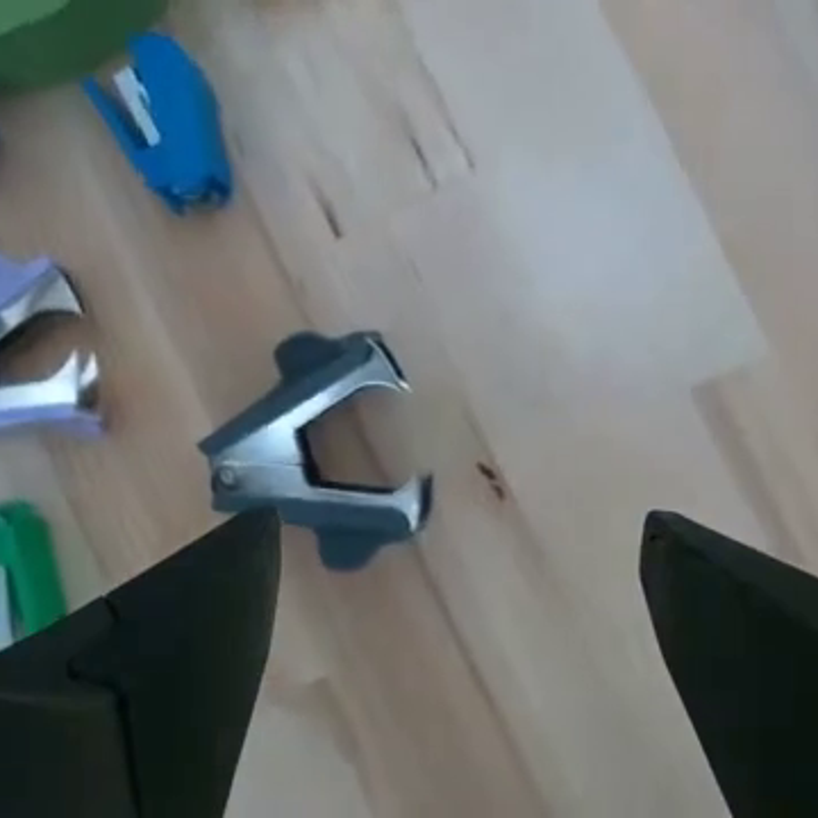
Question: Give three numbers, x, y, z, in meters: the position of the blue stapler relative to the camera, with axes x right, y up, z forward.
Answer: -0.052, 0.071, 0.170

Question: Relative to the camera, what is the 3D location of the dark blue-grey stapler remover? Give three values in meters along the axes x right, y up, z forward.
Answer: -0.030, -0.008, 0.170

